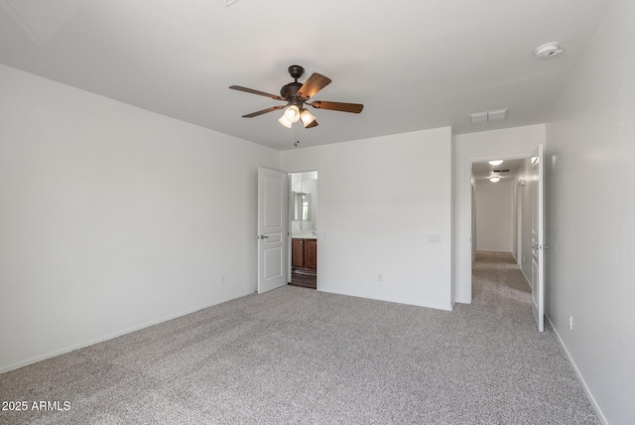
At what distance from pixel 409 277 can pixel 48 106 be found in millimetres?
4499

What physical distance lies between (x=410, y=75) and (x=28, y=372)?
400cm

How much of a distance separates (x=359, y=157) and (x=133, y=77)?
3.14 m

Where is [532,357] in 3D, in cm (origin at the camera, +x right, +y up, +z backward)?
(193, -130, -264)

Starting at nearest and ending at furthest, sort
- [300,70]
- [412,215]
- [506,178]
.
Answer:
[300,70] → [412,215] → [506,178]

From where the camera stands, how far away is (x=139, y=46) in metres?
2.10

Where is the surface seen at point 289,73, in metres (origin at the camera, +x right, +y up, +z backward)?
(-0.24, 1.15, -2.45)

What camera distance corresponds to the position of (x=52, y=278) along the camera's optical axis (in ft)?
8.68

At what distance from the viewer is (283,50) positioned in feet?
7.01

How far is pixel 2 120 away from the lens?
238 centimetres

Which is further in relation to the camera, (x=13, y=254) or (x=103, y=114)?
(x=103, y=114)

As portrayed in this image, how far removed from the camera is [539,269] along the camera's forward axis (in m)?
3.27

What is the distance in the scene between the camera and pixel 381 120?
3.73 m

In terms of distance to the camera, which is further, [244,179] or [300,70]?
[244,179]

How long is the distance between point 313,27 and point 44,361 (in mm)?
3483

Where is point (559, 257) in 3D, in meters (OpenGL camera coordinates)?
(2.44, -0.46, -2.97)

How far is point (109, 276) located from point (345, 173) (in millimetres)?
3434

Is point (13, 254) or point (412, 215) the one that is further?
point (412, 215)

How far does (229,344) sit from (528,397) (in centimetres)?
251

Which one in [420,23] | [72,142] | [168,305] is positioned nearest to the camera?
[420,23]

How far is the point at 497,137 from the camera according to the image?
410 centimetres

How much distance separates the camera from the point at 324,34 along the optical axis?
195 cm

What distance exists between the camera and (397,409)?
1.95m
